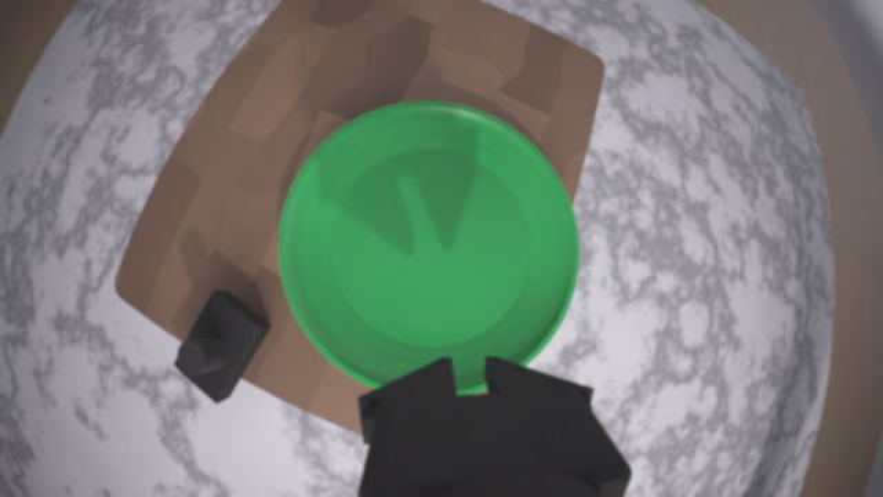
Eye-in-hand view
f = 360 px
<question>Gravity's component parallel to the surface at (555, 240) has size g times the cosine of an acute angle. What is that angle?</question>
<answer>Around 64°.</answer>
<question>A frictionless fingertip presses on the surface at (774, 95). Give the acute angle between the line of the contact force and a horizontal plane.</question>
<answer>Around 90°.</answer>
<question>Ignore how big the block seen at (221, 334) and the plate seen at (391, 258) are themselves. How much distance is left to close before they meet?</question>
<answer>Around 2 cm.</answer>
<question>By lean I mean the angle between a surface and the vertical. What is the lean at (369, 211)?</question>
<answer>Around 90°.</answer>
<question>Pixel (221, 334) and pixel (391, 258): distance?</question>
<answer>Around 12 cm.</answer>
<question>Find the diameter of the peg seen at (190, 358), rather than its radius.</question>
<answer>Around 2 cm.</answer>
